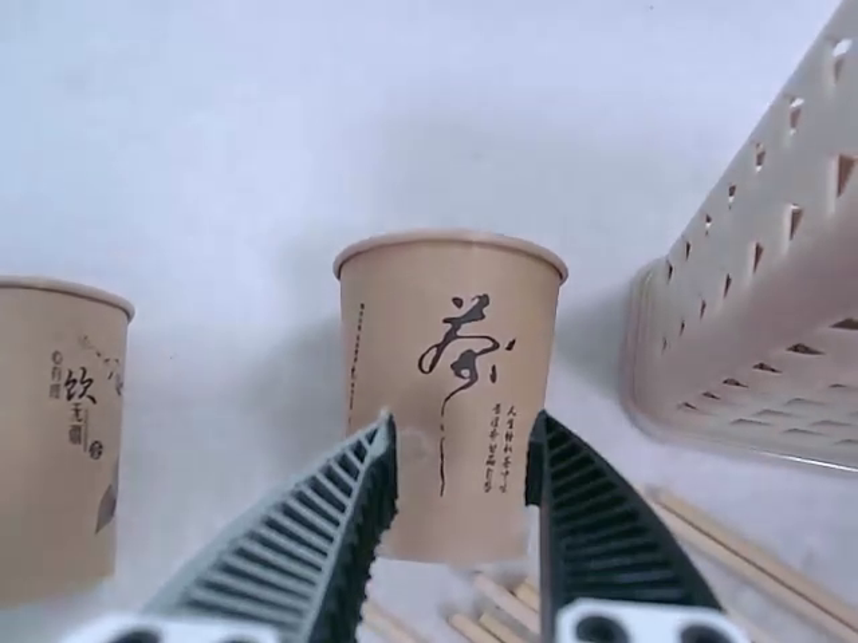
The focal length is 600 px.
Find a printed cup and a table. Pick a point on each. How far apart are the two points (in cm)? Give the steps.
Printed cup: pixel (449, 389), depth ~ 15.4 cm
Table: pixel (402, 121), depth ~ 26.4 cm
Difference across the image ~ 10.6 cm
Depth difference = 26.4 - 15.4 = 11.0 cm
Straight-line distance = sqrt(difference across the image**2 + depth difference**2) = sqrt(10.6**2 + 11.0**2) = 15.3 cm
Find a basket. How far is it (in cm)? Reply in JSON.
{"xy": [751, 322], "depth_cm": 13.5}
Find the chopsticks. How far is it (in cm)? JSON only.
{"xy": [723, 535], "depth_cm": 20.3}
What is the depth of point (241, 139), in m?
0.264
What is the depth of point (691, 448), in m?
0.214
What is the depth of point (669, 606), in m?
0.079
